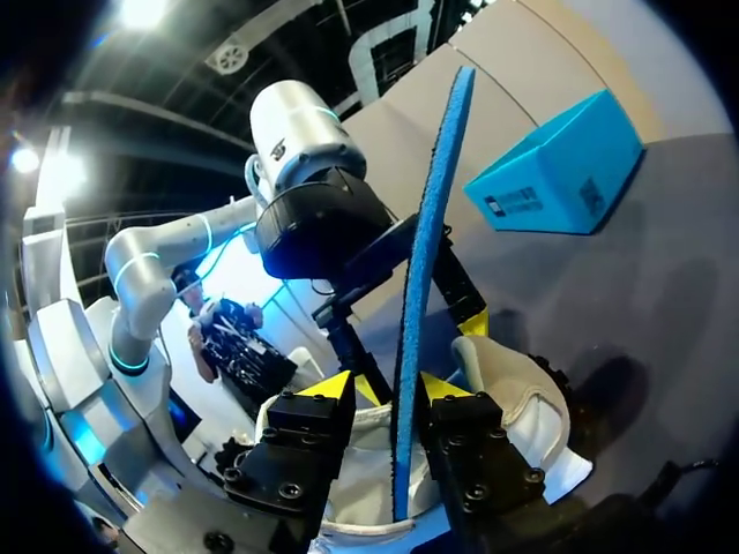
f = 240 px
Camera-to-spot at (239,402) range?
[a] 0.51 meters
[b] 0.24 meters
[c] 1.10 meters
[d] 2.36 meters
d
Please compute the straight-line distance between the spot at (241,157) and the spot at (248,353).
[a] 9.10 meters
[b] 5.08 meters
b
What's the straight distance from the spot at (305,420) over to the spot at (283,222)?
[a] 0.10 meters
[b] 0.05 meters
a
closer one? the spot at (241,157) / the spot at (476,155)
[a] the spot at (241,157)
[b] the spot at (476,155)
b
